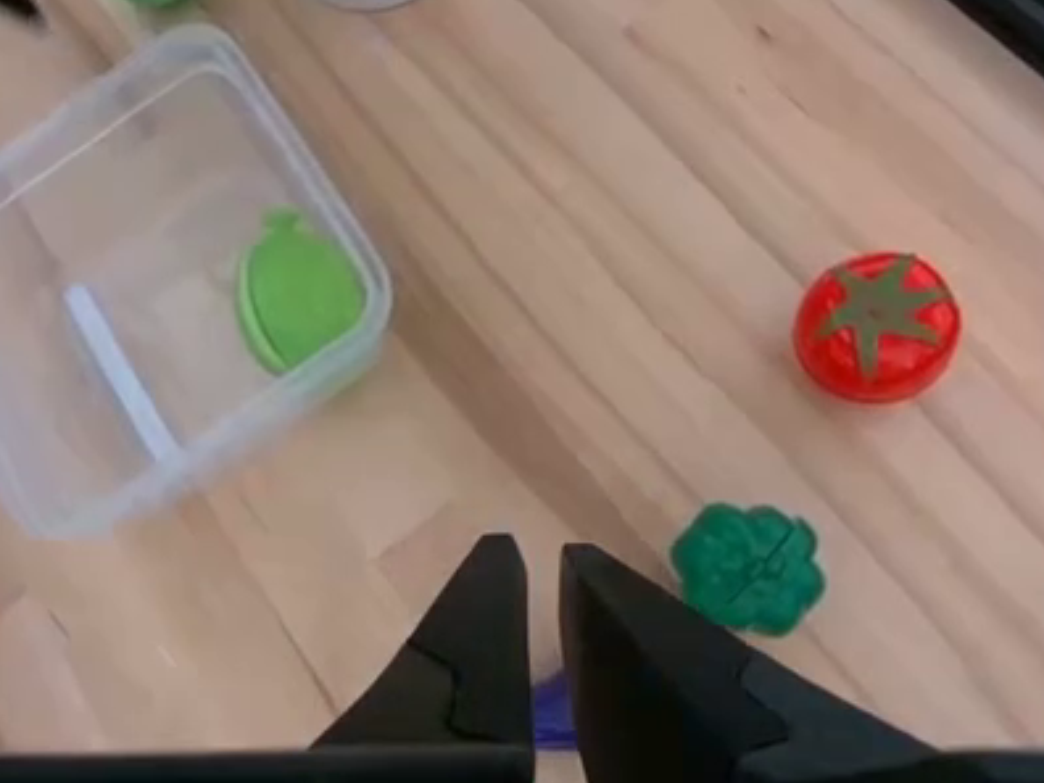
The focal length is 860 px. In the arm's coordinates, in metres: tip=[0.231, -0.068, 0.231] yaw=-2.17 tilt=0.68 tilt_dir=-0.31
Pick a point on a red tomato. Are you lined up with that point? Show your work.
Red tomato: at (876, 333)
Where the gripper would land, going straight down: (609, 651)
Offset right in the image ≈ 0.099 m
Offset up in the image ≈ 0.105 m
Image right, in the arm's axes = (cos(yaw), sin(yaw)) = (cos(-2.17), sin(-2.17)) = (-0.564, -0.826)
Image up, in the arm's axes = (-sin(yaw), cos(yaw)) = (0.826, -0.564)
Move = offset right * image right + offset up * image up = 0.099 * (-0.564, -0.826) + 0.105 * (0.826, -0.564) = (0.031, -0.141) m
Target = tip + move = (0.231, -0.068) + (0.031, -0.141) = (0.262, -0.209) m
Length of the move = sqrt(0.031^2 + (-0.141)^2) = 0.144 m
Lined up (within 0.02 m)? 0.144 >= 0.02, so no
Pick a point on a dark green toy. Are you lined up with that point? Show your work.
Dark green toy: at (742, 554)
Where the gripper would land, going straight down: (609, 651)
Offset right in the image ≈ 0.047 m
Offset up in the image ≈ 0.029 m
Image right, in the arm's axes = (cos(yaw), sin(yaw)) = (cos(-2.17), sin(-2.17)) = (-0.564, -0.826)
Image up, in the arm's axes = (-sin(yaw), cos(yaw)) = (0.826, -0.564)
Move = offset right * image right + offset up * image up = 0.047 * (-0.564, -0.826) + 0.029 * (0.826, -0.564) = (-0.003, -0.055) m
Target = tip + move = (0.231, -0.068) + (-0.003, -0.055) = (0.228, -0.123) m
Length of the move = sqrt((-0.003)^2 + (-0.055)^2) = 0.055 m
Lined up (within 0.02 m)? 0.055 >= 0.02, so no
